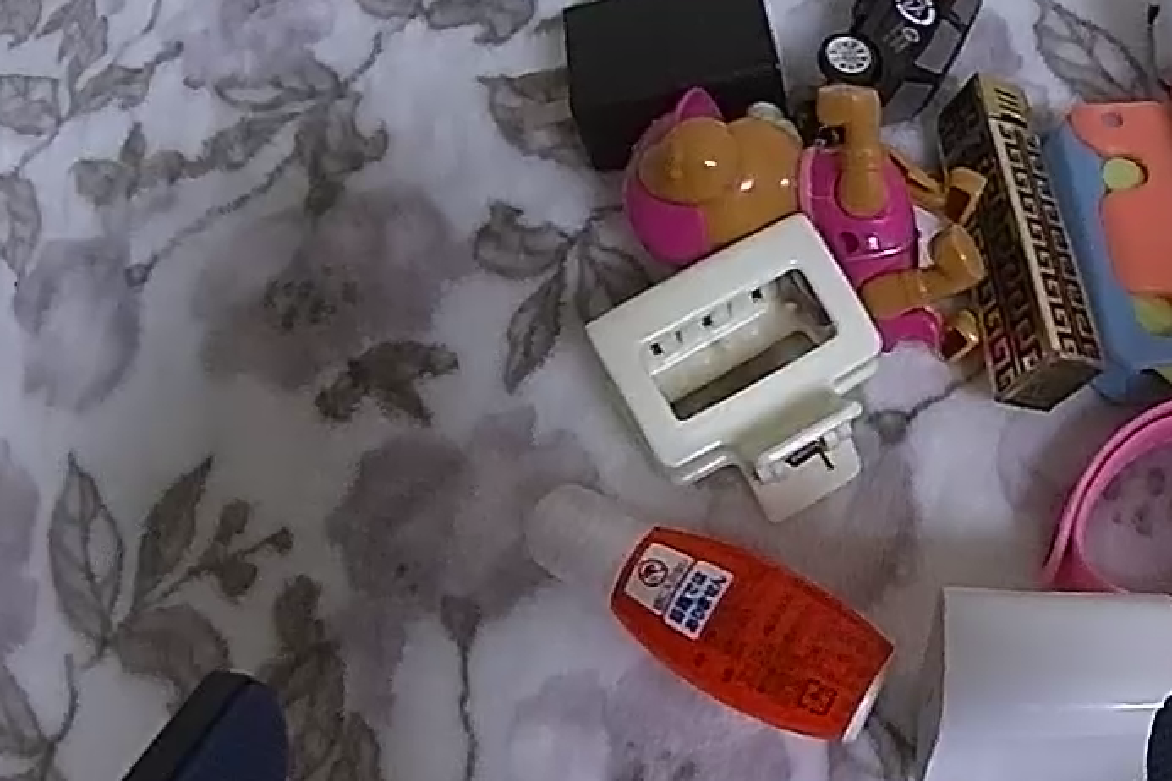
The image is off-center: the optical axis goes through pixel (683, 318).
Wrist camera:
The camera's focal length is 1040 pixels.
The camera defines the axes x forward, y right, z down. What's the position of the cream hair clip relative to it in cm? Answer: (20.7, 0.6, -0.5)
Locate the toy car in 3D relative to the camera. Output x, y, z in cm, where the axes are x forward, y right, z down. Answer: (23.4, 4.7, -8.4)
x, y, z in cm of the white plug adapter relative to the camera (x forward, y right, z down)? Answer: (15.3, 5.4, 5.0)
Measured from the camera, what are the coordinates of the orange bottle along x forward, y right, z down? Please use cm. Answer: (18.3, 0.8, 4.6)
